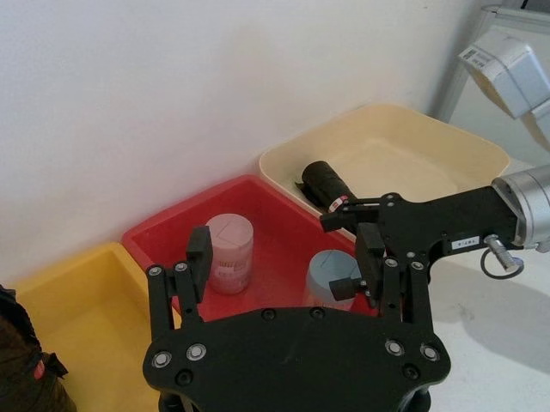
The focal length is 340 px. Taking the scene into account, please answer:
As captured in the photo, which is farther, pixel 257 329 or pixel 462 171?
pixel 462 171

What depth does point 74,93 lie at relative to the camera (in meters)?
0.26

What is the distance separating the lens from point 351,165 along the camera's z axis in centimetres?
64.1

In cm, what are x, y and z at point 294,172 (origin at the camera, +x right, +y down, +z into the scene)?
(3.3, -5.7, 55.1)

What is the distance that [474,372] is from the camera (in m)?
0.35

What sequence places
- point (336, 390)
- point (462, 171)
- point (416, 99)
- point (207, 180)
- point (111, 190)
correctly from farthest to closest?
point (416, 99) → point (462, 171) → point (207, 180) → point (111, 190) → point (336, 390)

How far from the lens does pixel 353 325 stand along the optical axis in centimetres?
11.0

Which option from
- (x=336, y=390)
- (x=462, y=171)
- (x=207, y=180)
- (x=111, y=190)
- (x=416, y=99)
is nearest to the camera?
(x=336, y=390)

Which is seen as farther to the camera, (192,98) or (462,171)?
(462,171)

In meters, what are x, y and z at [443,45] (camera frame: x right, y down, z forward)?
(0.381, -0.364, 0.752)

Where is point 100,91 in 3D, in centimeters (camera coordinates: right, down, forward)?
(-14.0, -9.3, 27.0)

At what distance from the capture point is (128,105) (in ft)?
0.97

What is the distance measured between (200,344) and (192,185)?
0.31 metres

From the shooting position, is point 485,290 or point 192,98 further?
point 485,290

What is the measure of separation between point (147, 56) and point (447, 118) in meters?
0.88

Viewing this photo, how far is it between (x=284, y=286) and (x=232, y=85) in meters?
0.24

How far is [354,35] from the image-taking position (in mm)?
500

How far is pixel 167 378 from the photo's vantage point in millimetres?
97

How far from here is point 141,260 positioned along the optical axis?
1.070 ft

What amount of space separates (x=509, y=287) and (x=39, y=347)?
50.8 centimetres

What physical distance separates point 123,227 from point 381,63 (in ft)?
1.66

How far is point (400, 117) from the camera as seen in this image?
650 mm

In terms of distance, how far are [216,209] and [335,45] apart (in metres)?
0.29
